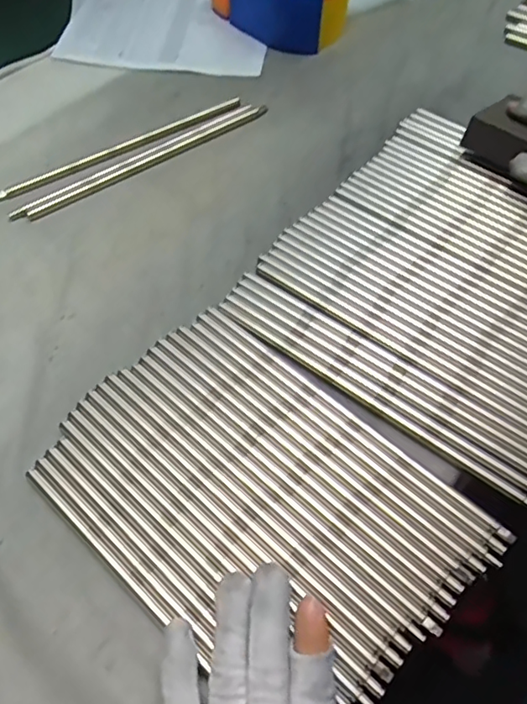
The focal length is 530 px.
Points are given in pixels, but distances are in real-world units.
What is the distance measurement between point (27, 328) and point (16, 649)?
0.19 m

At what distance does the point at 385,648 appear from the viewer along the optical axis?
0.858 ft

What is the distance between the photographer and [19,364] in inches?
13.62

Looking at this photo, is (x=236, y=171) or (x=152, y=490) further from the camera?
(x=236, y=171)

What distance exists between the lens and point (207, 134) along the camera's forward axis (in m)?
0.46

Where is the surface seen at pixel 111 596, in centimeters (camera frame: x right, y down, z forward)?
(-7.9, 12.7, 27.6)

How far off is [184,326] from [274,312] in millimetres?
62

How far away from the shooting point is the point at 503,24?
548 mm

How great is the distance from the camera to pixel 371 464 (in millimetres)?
307

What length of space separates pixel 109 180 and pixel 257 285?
16.5 centimetres

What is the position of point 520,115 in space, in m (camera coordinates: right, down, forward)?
(0.191, -0.176, 0.402)

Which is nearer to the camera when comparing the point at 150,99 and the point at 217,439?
the point at 217,439

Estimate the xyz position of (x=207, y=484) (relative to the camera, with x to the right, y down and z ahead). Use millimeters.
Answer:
(-32, 75, 302)

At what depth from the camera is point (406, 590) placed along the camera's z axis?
27.4 cm

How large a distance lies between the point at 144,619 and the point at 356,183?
1.117ft

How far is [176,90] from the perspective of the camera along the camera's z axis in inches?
19.69

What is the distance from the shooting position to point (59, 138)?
46.5 centimetres

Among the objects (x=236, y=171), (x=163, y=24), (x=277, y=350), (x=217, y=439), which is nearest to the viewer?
(x=217, y=439)

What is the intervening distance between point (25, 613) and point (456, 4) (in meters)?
0.66

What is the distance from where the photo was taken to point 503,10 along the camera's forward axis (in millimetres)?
554

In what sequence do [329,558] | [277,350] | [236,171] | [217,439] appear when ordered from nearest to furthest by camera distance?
[329,558] < [217,439] < [277,350] < [236,171]

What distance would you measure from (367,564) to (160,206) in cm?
29.6

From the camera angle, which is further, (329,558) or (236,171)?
(236,171)
